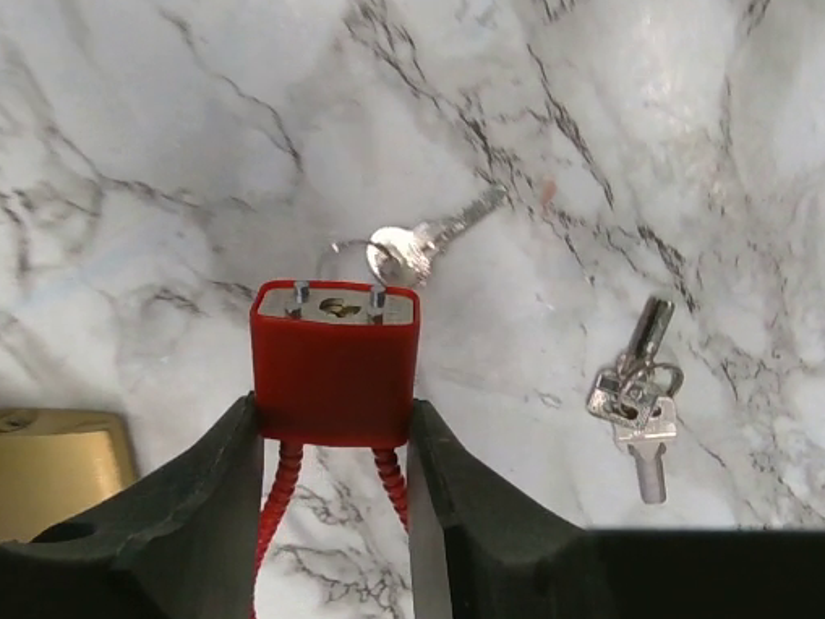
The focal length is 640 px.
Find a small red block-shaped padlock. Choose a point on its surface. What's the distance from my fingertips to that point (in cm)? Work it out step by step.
Where the fingertips would meet: at (338, 416), depth ≈ 14.9 cm
Small red block-shaped padlock: at (334, 344), depth ≈ 12.1 cm
Forward = object depth − fingertip depth = 12.1 − 14.9 = -2.8 cm
Right of the fingertips ≈ 0.0 cm
Down from the fingertips ≈ -1.7 cm
Straight-line distance = √(forward² + right² + down²) = √((-2.8)² + 0.0² + (-1.7)²) = 3.3 cm
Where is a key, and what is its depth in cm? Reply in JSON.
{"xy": [414, 247], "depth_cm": 18.4}
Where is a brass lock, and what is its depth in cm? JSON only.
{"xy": [25, 470], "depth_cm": 21.1}
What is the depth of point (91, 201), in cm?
19.0
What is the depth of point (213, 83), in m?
0.173
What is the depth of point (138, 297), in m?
0.200
